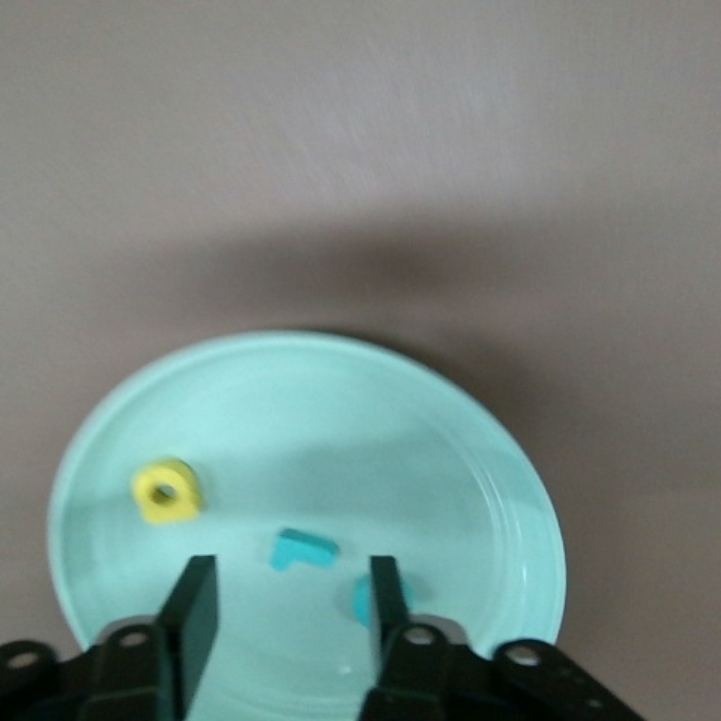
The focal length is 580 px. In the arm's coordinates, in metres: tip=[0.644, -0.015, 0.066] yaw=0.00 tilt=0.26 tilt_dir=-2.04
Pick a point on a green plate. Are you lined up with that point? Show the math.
Green plate: at (328, 436)
Where the gripper would land: (321, 471)
Offset right in the picture ~ 0.003 m
Offset up in the picture ~ 0.015 m
Picture right, in the arm's axes = (cos(yaw), sin(yaw)) = (cos(0.00), sin(0.00)) = (1.000, 0.000)
Picture up, in the arm's axes = (-sin(yaw), cos(yaw)) = (0.000, 1.000)
Move = offset right * picture right + offset up * picture up = 0.003 * (1.000, 0.000) + 0.015 * (0.000, 1.000) = (0.003, 0.015) m
Target = tip + move = (0.644, -0.015) + (0.003, 0.015) = (0.647, 0.000) m
Distance to move = sqrt(0.003**2 + 0.015**2) = 0.015 m
Lined up (within 0.02 m)? 0.015 < 0.02, so yes
